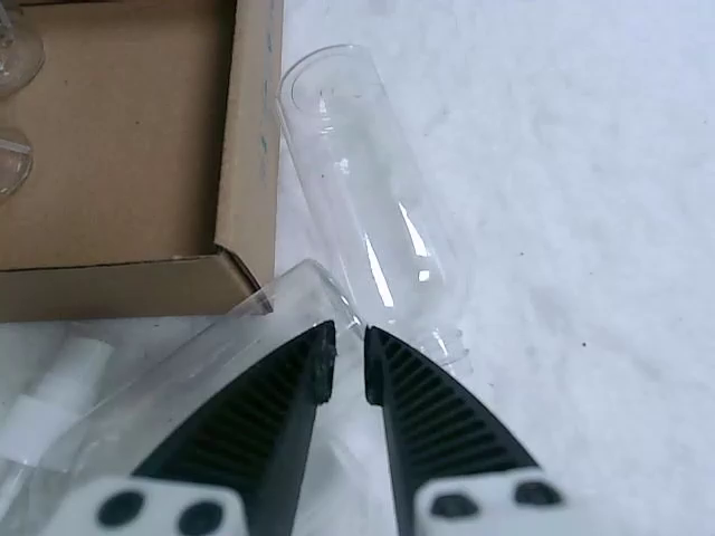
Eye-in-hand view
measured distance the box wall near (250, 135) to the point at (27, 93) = 0.12 meters
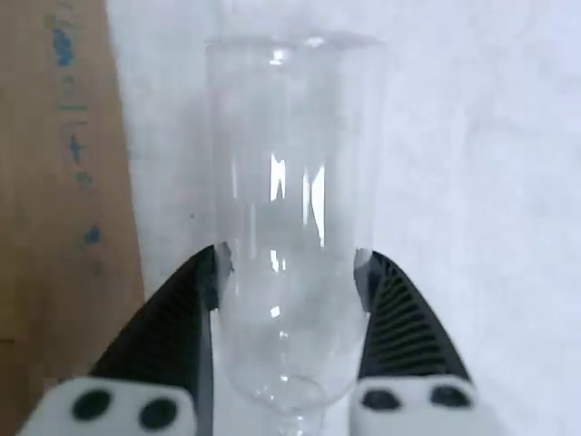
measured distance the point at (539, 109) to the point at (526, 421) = 0.11 meters
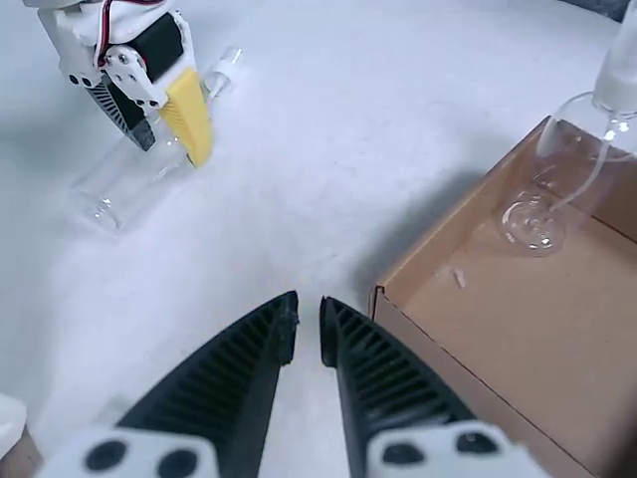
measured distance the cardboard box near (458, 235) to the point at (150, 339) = 0.19 meters
